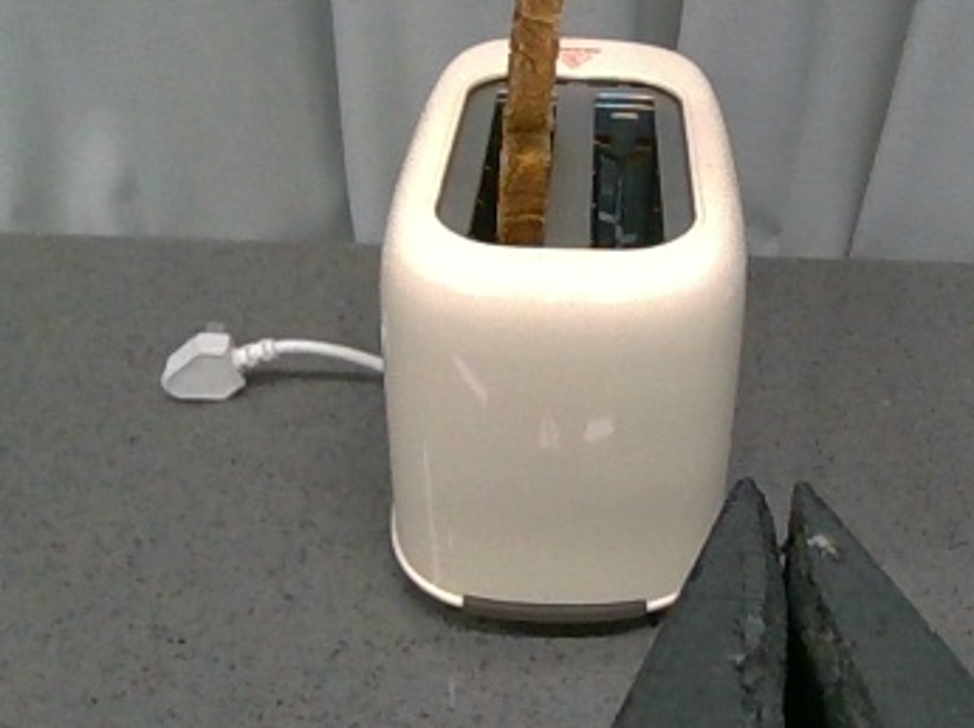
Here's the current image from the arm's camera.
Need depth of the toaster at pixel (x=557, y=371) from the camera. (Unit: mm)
369 mm

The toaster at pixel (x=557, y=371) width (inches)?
4.8 in

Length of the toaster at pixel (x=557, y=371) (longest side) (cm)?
25.2 cm

